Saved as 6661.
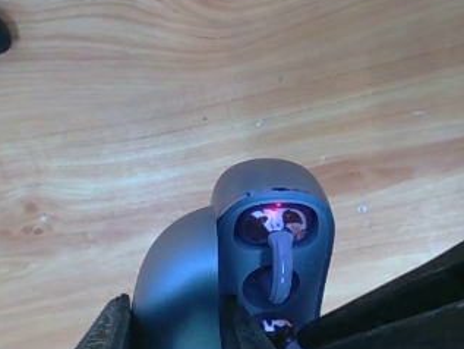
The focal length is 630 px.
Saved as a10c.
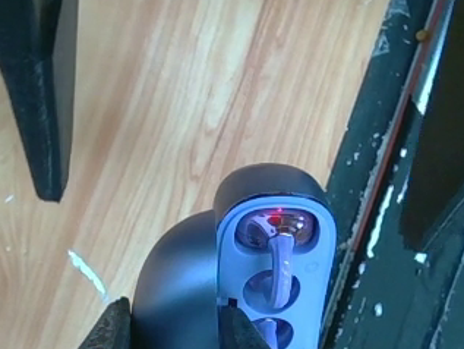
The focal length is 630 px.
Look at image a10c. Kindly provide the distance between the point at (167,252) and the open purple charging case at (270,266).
2.7 centimetres
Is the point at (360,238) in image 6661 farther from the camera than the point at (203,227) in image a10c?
yes
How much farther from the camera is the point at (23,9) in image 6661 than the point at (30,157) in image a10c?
13.2 centimetres
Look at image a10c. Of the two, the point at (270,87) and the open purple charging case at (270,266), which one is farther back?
the point at (270,87)
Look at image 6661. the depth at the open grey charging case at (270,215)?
13.6 centimetres
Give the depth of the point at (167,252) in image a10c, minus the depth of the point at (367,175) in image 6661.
-14.8 centimetres
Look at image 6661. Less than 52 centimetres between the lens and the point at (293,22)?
yes
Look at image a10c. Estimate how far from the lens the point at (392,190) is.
37.8 centimetres
